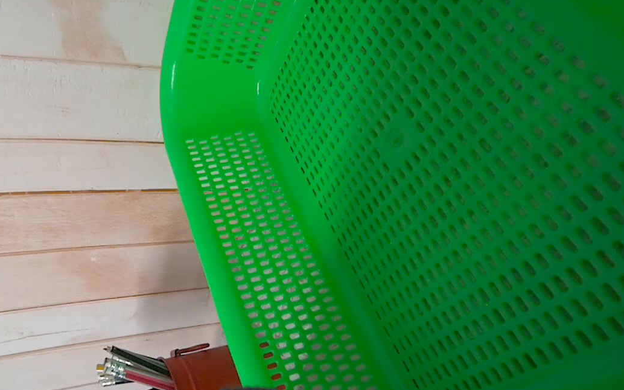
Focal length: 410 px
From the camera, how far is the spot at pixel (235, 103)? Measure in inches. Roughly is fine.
16 inches
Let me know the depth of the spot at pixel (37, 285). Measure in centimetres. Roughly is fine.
38 centimetres
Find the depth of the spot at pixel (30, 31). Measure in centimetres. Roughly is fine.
30 centimetres
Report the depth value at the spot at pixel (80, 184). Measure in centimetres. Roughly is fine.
37 centimetres
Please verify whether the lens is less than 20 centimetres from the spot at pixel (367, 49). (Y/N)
N
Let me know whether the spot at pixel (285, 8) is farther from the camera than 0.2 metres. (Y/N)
Y
